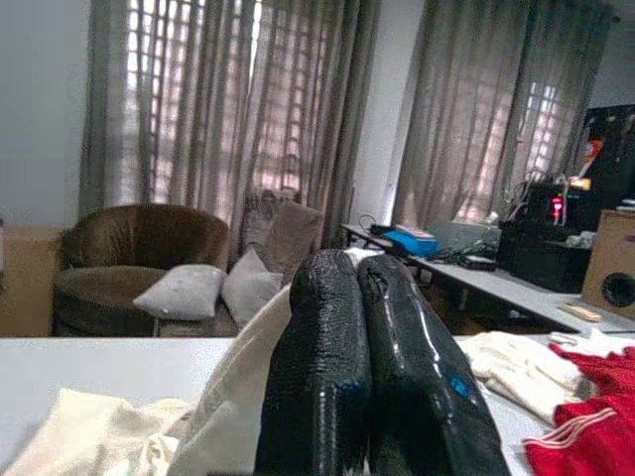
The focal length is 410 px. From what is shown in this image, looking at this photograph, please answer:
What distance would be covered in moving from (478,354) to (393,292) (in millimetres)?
828

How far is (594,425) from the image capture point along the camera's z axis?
0.514 m

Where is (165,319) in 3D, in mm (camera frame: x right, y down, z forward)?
(-537, 285, 1366)

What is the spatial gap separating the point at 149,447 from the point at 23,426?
0.661 ft

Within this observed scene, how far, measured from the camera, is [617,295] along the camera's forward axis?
1.275 m

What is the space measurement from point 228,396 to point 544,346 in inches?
39.44

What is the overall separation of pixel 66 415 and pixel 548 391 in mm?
697

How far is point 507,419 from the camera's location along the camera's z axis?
0.612m

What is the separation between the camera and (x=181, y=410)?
1.384ft

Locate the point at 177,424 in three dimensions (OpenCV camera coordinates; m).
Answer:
(-0.145, 0.188, 0.396)

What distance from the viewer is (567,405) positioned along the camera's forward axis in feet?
1.951

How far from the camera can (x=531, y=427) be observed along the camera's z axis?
0.601 metres

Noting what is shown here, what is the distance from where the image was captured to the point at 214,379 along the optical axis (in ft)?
0.402

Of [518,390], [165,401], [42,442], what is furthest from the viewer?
[518,390]

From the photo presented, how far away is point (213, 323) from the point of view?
1393 millimetres

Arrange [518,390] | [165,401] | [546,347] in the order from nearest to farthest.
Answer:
[165,401]
[518,390]
[546,347]

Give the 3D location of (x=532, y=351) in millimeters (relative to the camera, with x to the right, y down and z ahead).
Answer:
(433, 237, 823)

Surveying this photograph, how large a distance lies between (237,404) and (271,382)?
5.8cm

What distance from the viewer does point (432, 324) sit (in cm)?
6.9

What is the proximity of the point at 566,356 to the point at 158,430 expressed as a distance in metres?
0.781

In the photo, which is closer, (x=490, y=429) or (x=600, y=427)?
(x=490, y=429)

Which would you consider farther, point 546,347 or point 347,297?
point 546,347

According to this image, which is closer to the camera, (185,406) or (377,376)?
(377,376)
